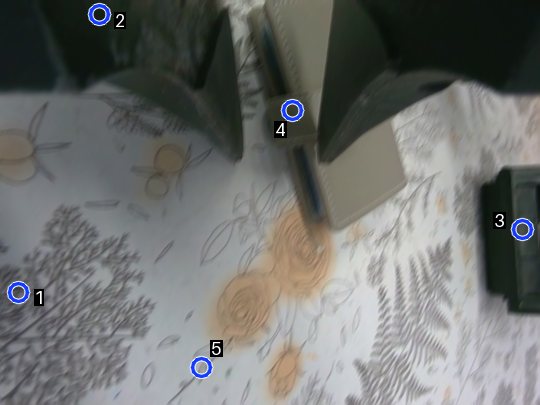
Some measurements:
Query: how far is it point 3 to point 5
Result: ~281 mm.
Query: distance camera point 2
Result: ~37 mm.
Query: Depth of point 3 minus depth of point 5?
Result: ~152 mm.
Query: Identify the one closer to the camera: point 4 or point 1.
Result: Point 1.
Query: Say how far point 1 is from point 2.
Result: ~95 mm.
